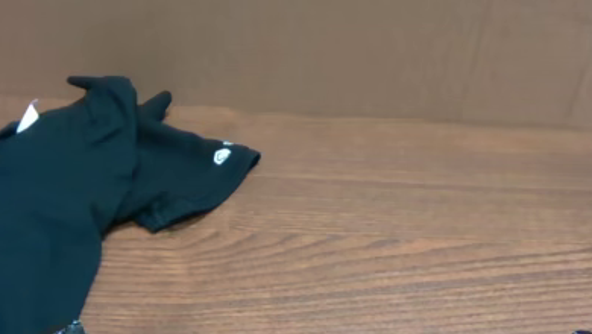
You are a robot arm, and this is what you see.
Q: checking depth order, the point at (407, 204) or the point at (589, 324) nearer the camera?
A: the point at (589, 324)
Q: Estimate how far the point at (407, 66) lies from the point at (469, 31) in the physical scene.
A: roughly 8.1 cm
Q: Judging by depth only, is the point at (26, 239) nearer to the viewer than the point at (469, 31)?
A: Yes.
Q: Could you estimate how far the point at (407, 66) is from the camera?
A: It's roughly 58.6 cm from the lens.
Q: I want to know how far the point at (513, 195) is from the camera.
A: Roughly 47.6 cm.
